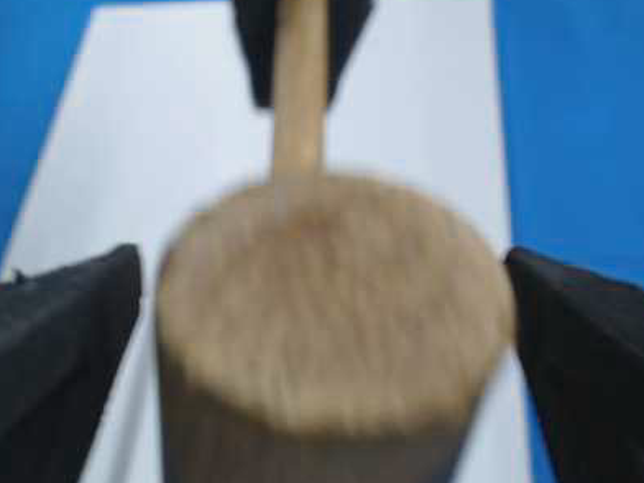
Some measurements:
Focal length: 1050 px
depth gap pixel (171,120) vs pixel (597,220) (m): 0.07
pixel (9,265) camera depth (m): 0.47
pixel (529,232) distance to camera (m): 0.46
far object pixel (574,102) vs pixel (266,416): pixel (574,102)
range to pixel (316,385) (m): 0.10
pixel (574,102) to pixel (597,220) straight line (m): 0.08
